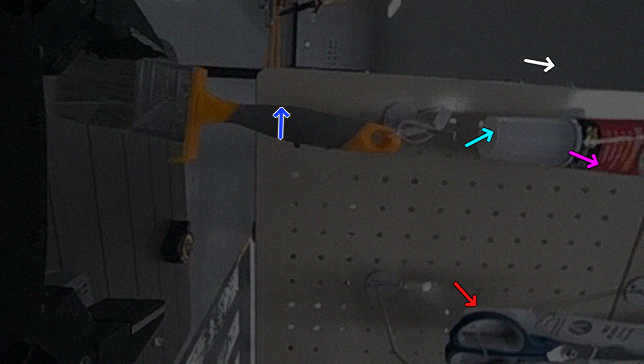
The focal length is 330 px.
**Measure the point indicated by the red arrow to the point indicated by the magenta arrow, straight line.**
The real-world distance between the point indicated by the red arrow and the point indicated by the magenta arrow is approximately 20.1 centimeters.

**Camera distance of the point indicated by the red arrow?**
The distance from the camera to the point indicated by the red arrow comes out to 36.0 centimeters.

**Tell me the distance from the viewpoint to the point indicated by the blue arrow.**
The distance from the camera to the point indicated by the blue arrow is 21.5 centimeters.

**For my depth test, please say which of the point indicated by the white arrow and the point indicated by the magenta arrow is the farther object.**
Depth comparison of the point indicated by the white arrow and the point indicated by the magenta arrow: the farther is the point indicated by the white arrow.

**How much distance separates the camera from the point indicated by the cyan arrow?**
The point indicated by the cyan arrow is at a depth of 22.5 centimeters.

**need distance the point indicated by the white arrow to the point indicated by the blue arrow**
Between the point indicated by the white arrow and the point indicated by the blue arrow, the distance is 372.1 centimeters.

